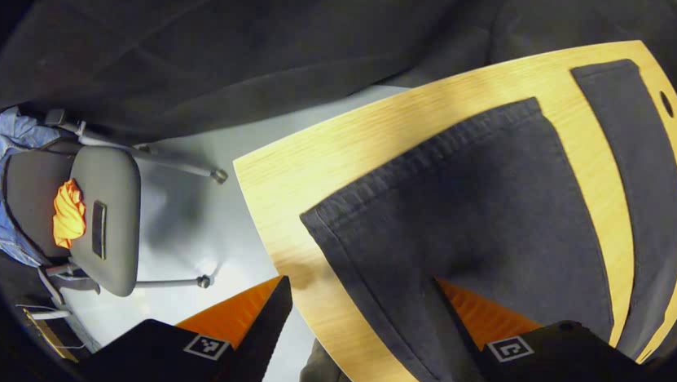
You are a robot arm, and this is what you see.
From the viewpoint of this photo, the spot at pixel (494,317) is 88 mm away.
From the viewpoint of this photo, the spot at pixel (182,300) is 1037 mm away.
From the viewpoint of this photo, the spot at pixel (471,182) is 168 mm away.
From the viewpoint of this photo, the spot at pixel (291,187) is 184 mm away.
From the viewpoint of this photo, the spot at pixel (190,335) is 71 mm away.
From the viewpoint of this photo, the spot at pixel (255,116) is 949 mm away.
